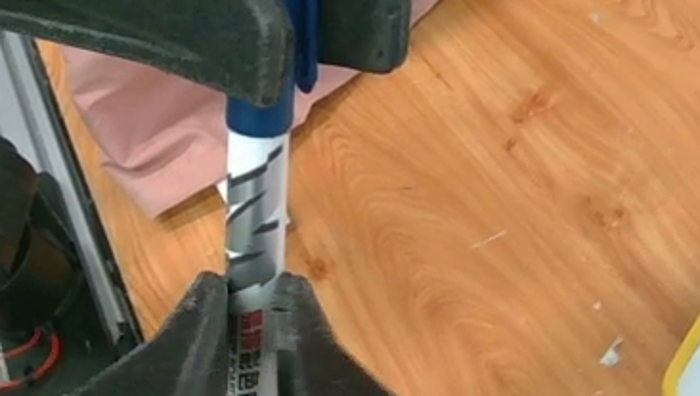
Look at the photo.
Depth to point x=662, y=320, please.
Approx. 0.437 m.

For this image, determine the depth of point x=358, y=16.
Approx. 0.118 m.

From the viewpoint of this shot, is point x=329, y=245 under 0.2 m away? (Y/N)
N.

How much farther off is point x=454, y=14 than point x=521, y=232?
Approx. 0.098 m.

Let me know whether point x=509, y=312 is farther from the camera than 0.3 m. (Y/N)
Y.

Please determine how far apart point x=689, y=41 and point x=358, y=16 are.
Approx. 0.458 m.

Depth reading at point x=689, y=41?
Approx. 0.520 m.

